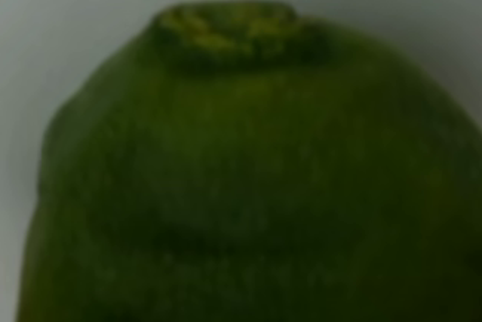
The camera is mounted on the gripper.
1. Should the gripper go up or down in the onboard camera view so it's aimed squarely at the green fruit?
up
